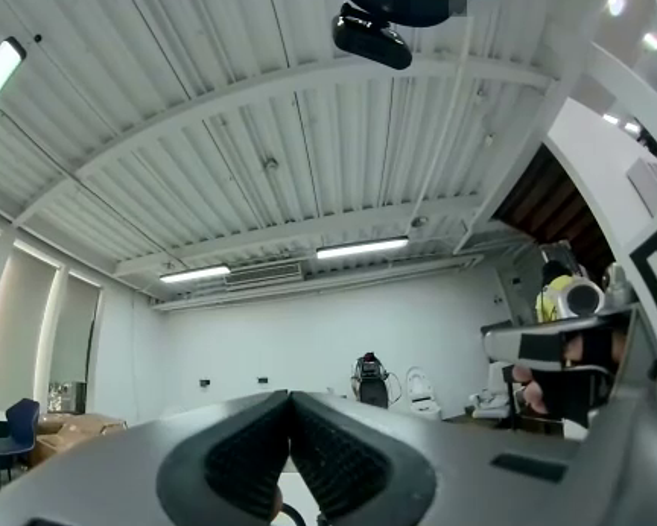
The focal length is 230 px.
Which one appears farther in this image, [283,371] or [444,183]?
[283,371]

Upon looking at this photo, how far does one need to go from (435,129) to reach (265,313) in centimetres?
368.8

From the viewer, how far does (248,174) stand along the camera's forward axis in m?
2.044

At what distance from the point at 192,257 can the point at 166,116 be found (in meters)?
1.961

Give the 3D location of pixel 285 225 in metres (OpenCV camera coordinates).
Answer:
(-0.531, -0.470, 2.799)

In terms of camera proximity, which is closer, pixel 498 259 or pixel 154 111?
pixel 154 111

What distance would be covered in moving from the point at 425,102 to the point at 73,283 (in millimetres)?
4964

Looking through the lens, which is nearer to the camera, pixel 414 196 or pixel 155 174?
pixel 155 174

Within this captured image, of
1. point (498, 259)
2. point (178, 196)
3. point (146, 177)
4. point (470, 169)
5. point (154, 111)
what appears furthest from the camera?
point (498, 259)

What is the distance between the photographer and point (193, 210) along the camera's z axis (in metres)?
2.280

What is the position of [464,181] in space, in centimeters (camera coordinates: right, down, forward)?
(167.1, -98.9, 261.1)

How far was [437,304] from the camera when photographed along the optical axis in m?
3.899

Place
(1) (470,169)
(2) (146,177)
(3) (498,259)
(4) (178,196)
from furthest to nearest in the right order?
(3) (498,259)
(1) (470,169)
(4) (178,196)
(2) (146,177)

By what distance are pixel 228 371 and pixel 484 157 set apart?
4878 millimetres

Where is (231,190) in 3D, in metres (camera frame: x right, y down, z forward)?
(-0.973, -0.762, 2.174)

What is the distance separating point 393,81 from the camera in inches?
58.96

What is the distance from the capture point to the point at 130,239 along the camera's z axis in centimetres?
241.4

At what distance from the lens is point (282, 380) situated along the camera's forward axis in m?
3.503

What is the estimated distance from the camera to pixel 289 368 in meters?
3.587

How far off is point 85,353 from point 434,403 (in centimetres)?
539.2

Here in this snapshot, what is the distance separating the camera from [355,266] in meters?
4.264

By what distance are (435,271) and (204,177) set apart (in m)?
3.972

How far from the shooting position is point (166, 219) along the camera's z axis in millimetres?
2294
